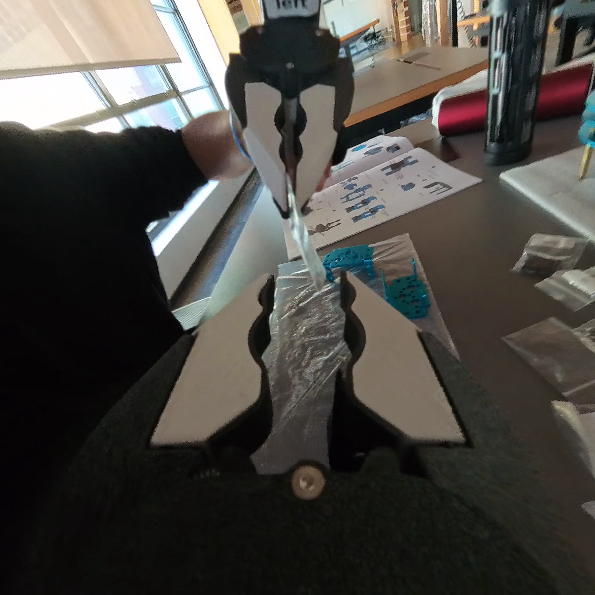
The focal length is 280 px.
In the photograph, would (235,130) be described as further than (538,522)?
Yes

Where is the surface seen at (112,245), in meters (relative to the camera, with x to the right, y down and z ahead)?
(-0.222, -0.062, 0.352)

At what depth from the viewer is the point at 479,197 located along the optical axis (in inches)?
13.65

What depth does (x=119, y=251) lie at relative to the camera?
35.9 cm

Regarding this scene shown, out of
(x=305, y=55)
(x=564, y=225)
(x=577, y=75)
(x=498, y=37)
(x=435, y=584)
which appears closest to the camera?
(x=435, y=584)

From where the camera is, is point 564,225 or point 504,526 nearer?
point 504,526

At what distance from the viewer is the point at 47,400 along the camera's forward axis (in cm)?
27.0

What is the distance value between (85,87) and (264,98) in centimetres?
286.7

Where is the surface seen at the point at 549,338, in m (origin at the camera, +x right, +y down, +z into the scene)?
(0.179, 0.030, 0.190)

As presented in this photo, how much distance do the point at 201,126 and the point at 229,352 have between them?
372mm

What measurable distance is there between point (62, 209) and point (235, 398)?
0.36 m

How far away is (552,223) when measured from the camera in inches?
10.56

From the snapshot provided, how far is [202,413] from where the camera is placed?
0.07 m

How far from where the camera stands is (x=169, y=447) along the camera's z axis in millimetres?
62

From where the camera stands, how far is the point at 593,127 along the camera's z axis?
0.27 m

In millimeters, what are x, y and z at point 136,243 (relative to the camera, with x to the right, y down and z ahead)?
(-214, -71, 387)

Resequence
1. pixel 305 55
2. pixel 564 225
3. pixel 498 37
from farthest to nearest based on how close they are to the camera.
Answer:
1. pixel 498 37
2. pixel 564 225
3. pixel 305 55

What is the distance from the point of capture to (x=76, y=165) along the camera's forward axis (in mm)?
335

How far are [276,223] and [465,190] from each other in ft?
1.02

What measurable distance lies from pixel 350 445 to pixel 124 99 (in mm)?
3342

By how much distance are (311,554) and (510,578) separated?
2.9cm

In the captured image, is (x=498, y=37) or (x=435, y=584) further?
(x=498, y=37)

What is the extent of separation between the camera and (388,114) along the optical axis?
1007 millimetres
